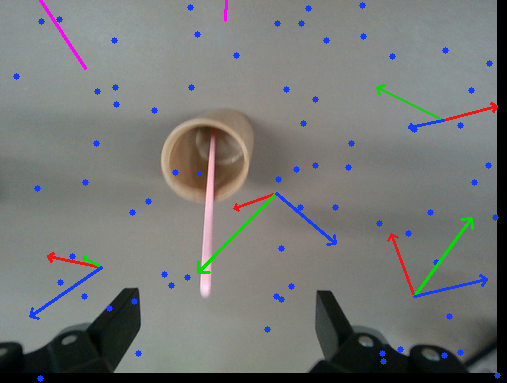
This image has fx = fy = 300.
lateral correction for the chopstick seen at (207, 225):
left
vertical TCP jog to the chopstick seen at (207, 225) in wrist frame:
1.5 cm up
